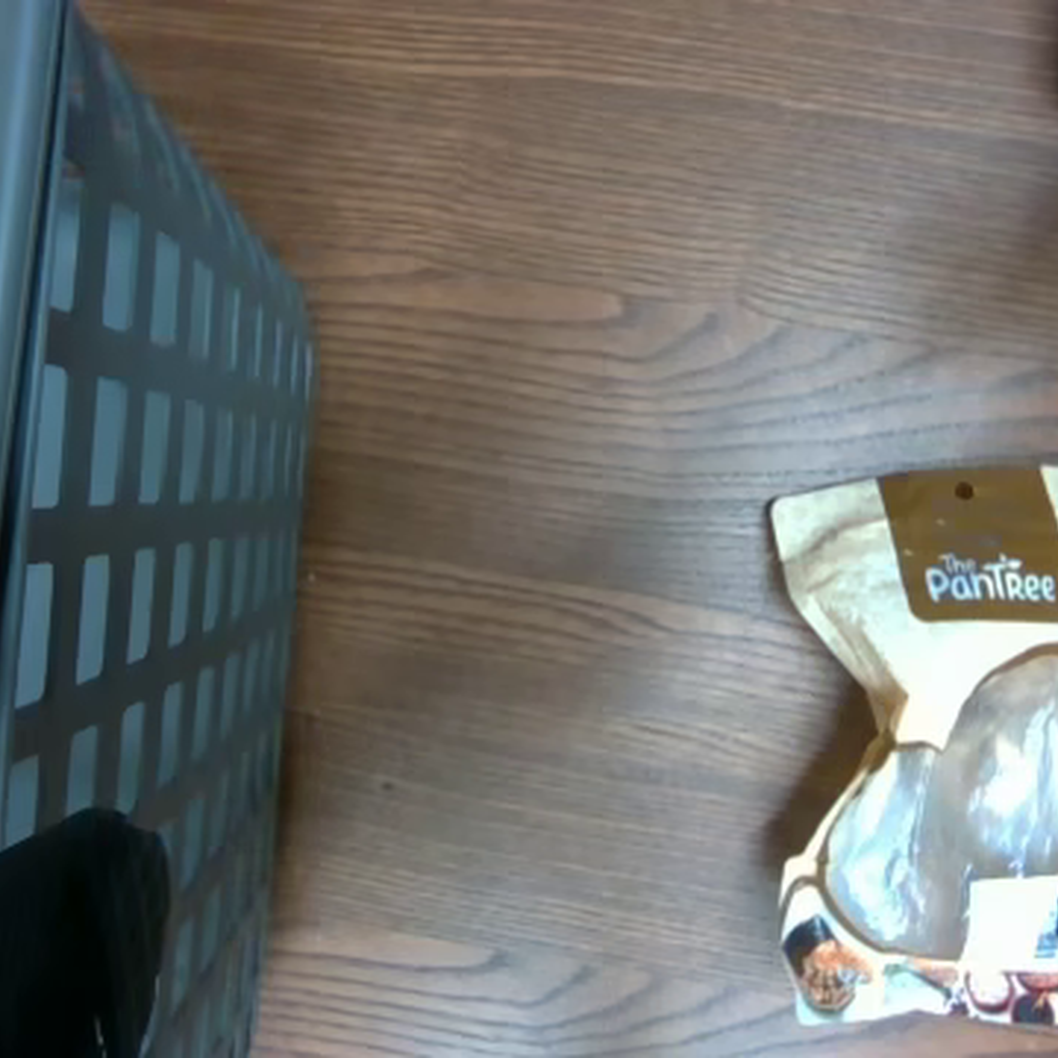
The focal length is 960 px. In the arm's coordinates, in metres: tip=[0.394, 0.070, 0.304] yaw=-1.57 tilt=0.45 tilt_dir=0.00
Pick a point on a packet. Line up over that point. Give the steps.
Packet: pixel (959, 568)
Going straight down, the gripper lands at: (604, 605)
Offset right in the picture ≈ 0.139 m
Offset up in the picture ≈ 0.019 m
Picture right, in the arm's axes = (cos(yaw), sin(yaw)) = (cos(-1.57), sin(-1.57)) = (0.001, -1.000)
Picture up, in the arm's axes = (-sin(yaw), cos(yaw)) = (1.000, 0.001)
Move = offset right · picture right + offset up · picture up = 0.139 · (0.001, -1.000) + 0.019 · (1.000, 0.001) = (0.019, -0.139) m
New position = tip + move = (0.394, 0.070) + (0.019, -0.139) = (0.413, -0.069) m
Length of the move = √(0.019² + (-0.139)²) = 0.140 m
Lined up before the move (within 0.02 m)? 0.140 ≥ 0.02, so no
